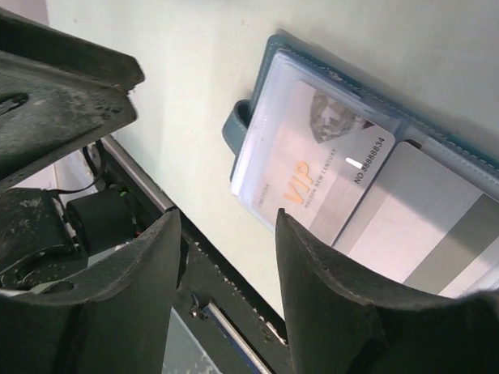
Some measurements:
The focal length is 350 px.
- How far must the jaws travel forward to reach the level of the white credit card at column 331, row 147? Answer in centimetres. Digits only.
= 3.6
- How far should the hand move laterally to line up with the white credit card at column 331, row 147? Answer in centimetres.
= right 5.0
